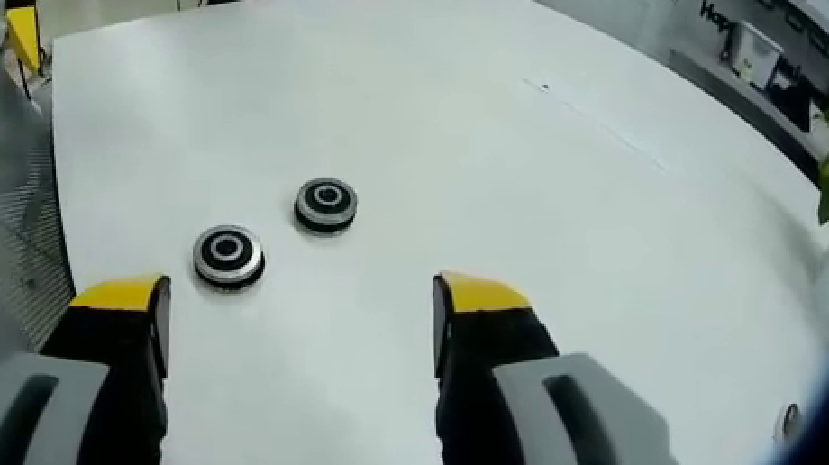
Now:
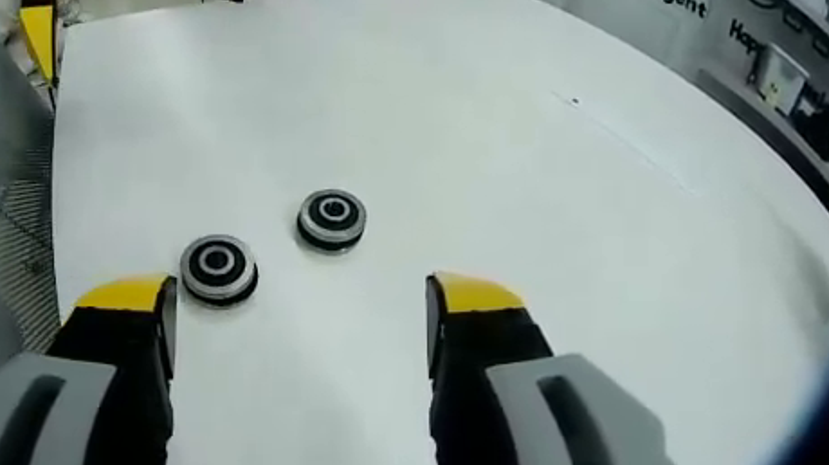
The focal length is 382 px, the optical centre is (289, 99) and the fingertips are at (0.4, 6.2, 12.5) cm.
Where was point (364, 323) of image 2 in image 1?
[363, 297]
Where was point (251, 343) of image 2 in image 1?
[254, 329]
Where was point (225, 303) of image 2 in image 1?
[235, 286]
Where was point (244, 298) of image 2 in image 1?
[252, 281]
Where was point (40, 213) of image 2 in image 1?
[37, 222]
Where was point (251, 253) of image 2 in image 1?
[257, 240]
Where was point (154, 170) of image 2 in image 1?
[152, 170]
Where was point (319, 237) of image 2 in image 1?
[316, 220]
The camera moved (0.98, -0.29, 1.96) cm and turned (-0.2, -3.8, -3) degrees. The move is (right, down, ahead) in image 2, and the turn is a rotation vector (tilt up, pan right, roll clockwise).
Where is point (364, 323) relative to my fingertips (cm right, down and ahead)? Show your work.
Same point in image 1: (363, 297)
Lens distortion: too large to triangulate
Depth by eye ~ 17.9 cm
Right of the camera ~ 4.1 cm
Down from the camera ~ 12.2 cm
From the fingertips = (right, down, depth) - fingertips = (4.1, 12.2, 17.9) - (0.4, 6.2, 12.5) = (3.7, 6.0, 5.4) cm
Between the fingers? no
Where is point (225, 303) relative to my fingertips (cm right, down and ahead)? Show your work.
Same point in image 1: (235, 286)
Lens distortion: large, but it mostly cancels out here
Without the rotation = (235, 286) rotated by (0.2, 3.8, 3) degrees = (251, 280)
Parallax in x = 251 - 225 = 26 px
Pixels from centre = 251 - 289 = -38 px
Depth = (focal length * move right - pixels from centre * move ahead) / parallax = (382 * 0.98 - (-38) * 1.96) / 26 = (374.36 - (-74.48)) / 26 = 448.84 / 26 = 17.3 cm
Right of the camera ~ -3.2 cm
Down from the camera ~ 10.4 cm
From the fingertips = (right, down, depth) - fingertips = (-3.2, 10.4, 17.3) - (0.4, 6.2, 12.5) = (-3.6, 4.2, 4.8) cm
Between the fingers? no
